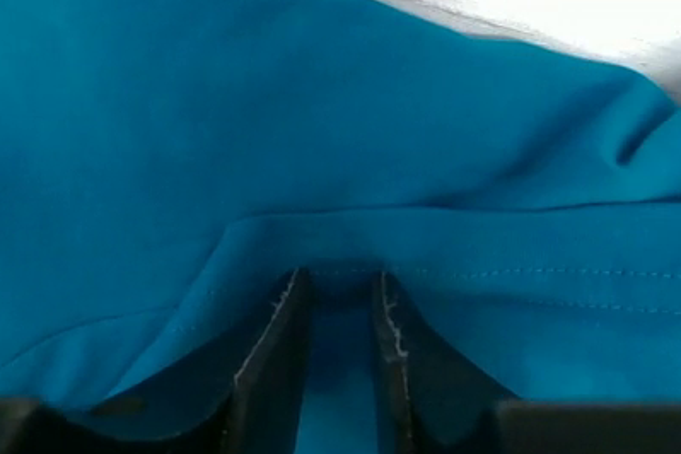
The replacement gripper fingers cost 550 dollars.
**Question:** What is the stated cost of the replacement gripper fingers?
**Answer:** 550 dollars

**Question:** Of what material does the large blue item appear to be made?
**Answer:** It appears to be made of woven or knitted fabric.

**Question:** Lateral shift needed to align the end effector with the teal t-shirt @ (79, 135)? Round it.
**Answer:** Left: 5 cm

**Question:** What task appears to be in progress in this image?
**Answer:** A gripper appears to be handling or preparing to grasp a piece of cloth.

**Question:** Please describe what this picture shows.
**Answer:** The picture shows a close view of a teal-blue piece of fabric with stitched seams, lying on a white surface, with two dark gripper fingers positioned over it.

